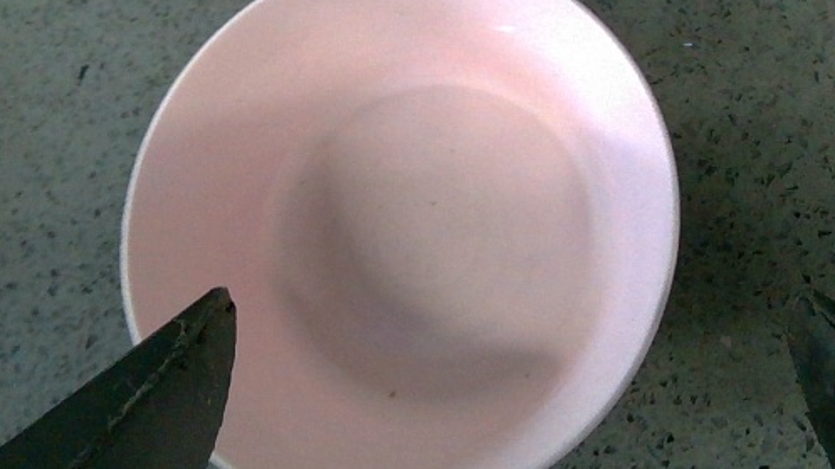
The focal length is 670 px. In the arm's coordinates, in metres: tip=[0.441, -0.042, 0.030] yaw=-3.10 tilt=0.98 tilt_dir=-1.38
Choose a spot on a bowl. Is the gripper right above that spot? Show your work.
Bowl: at (409, 234)
Going straight down, the gripper lands at: (544, 367)
Error right in the image ≈ -0.034 m
Error up in the image ≈ 0.033 m
Image right, in the arm's axes = (cos(yaw), sin(yaw)) = (cos(-3.10), sin(-3.10)) = (-0.999, -0.042)
Image up, in the arm's axes = (-sin(yaw), cos(yaw)) = (0.042, -0.999)
Move = error right × image right + error up × image up = -0.034 × (-0.999, -0.042) + 0.033 × (0.042, -0.999) = (0.035, -0.032) m
Goal = tip + move = (0.441, -0.042) + (0.035, -0.032) = (0.476, -0.074) m
Distance to move = √(0.035² + (-0.032)²) = 0.047 m
Lined up (within 0.02 m)? 0.047 ≥ 0.02, so no
